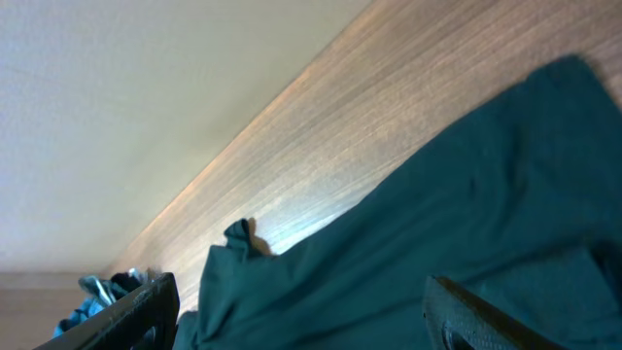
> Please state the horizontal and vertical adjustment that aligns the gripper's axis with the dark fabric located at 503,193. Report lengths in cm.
Move 15.9 centimeters to the right and 5.0 centimeters down.
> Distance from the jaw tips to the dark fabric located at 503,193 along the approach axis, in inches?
About 6.1 inches, forward only.
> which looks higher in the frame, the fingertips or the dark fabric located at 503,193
The dark fabric located at 503,193 is higher in the frame.
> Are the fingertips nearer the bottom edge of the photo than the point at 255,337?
No.
